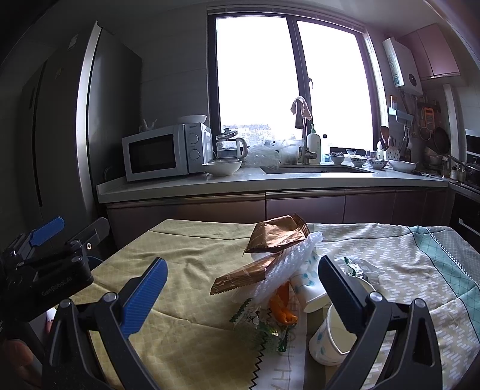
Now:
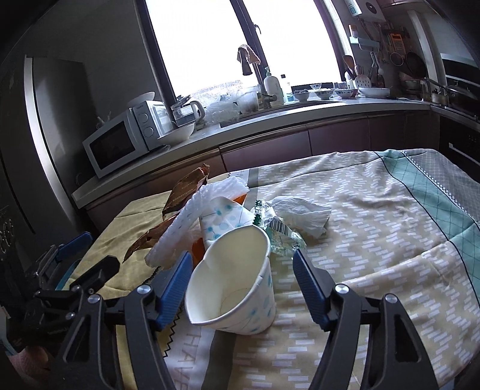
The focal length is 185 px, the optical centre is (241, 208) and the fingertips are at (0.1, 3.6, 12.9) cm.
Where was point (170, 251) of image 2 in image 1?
[273, 290]
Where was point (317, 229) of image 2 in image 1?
[375, 285]
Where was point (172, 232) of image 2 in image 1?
[282, 273]
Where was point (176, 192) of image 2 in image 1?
[265, 233]
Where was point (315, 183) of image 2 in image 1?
[364, 248]
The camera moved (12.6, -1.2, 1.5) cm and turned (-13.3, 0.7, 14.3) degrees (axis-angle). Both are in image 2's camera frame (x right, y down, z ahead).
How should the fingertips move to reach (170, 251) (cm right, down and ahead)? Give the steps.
Match in image 1: (273, 290)
Lens distortion: too large to triangulate
Estimated depth ≈ 18.7 cm
Right of the camera ≈ -7.8 cm
Down from the camera ≈ 4.7 cm
From the fingertips = (right, down, depth) - fingertips = (-7.8, 4.7, 18.7) - (0.1, 3.6, 12.9) = (-7.9, 1.1, 5.8) cm
Would closing now pinch that exact spot? no
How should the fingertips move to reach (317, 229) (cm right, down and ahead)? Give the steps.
Match in image 1: (375, 285)
Lens distortion: too large to triangulate
Estimated depth ≈ 21.0 cm
Right of the camera ≈ 9.2 cm
Down from the camera ≈ 2.5 cm
From the fingertips = (right, down, depth) - fingertips = (9.2, 2.5, 21.0) - (0.1, 3.6, 12.9) = (9.1, -1.1, 8.1) cm
Would closing now pinch that exact spot? no
